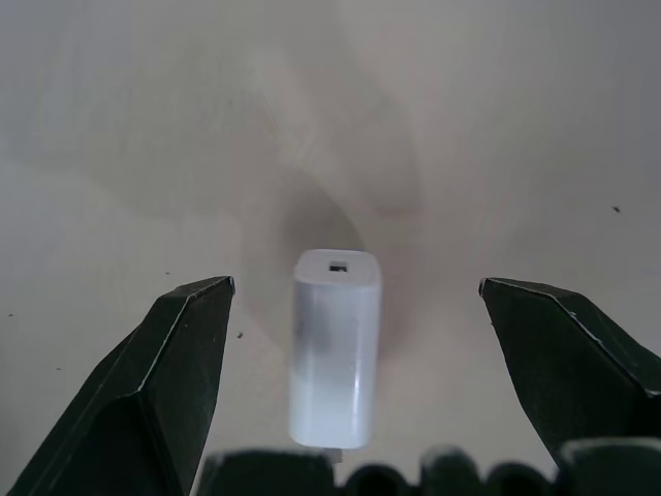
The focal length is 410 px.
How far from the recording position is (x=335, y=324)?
10.2 centimetres

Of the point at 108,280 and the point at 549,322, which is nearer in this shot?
the point at 549,322

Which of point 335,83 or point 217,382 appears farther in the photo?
point 335,83

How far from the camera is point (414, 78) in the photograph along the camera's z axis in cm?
12.7

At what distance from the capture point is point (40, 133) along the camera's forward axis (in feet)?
0.440

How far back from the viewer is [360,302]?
10.1 centimetres

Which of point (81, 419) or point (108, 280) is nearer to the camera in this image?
point (81, 419)

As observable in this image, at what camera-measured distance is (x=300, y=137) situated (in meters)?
0.132

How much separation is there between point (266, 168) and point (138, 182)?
44 mm

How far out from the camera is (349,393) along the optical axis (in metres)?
0.105

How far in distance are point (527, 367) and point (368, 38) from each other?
10.2 cm

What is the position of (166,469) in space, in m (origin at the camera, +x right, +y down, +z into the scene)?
(-0.025, 0.035, 0.064)

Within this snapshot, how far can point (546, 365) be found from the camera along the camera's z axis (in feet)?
0.254

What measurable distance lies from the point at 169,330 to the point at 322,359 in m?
0.045

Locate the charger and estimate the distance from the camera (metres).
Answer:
(336, 357), 0.103 metres

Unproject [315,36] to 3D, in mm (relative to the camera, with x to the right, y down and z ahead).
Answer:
(-3, -65, 125)

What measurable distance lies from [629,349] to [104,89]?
0.500 ft

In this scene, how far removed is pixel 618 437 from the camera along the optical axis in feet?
0.202
